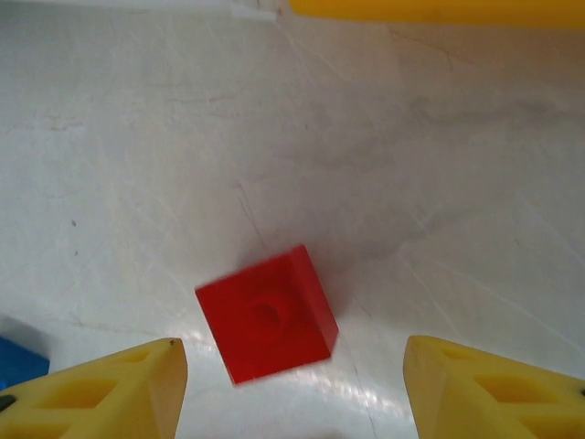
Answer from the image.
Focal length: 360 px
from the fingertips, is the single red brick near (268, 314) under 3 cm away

yes

